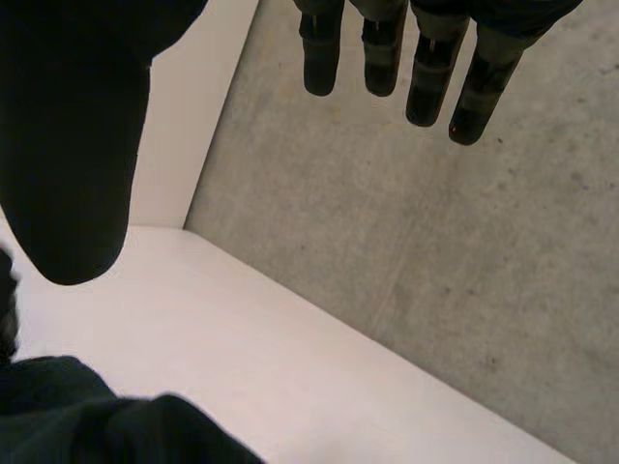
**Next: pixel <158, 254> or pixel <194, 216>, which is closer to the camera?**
Pixel <158, 254> is closest.

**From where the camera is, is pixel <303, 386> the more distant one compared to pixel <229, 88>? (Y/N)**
N

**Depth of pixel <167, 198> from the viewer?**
I'd estimate 0.967 metres.

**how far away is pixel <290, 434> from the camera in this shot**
It's roughly 0.411 metres from the lens.

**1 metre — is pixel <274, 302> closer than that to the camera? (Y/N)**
Y

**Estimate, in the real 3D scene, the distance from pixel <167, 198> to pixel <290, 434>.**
Approximately 0.714 metres.

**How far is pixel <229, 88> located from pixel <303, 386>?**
It's about 0.766 metres.

